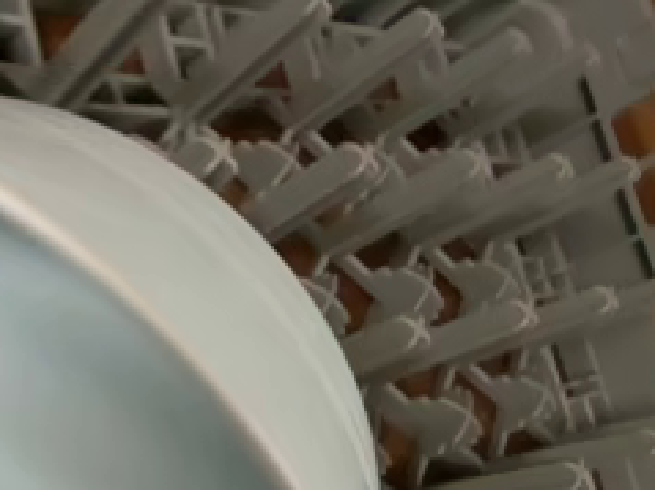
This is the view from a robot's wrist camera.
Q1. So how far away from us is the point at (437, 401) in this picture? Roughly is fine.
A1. around 13 inches

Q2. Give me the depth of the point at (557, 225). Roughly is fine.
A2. around 17 inches

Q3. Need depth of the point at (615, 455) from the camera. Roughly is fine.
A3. around 15 inches

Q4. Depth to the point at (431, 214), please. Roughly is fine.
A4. around 15 inches

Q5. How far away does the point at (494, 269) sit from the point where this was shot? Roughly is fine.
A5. around 15 inches

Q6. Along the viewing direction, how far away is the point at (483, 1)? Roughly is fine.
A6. around 17 inches

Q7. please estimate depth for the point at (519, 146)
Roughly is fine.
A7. around 18 inches

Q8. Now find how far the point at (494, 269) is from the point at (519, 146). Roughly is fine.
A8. around 4 inches

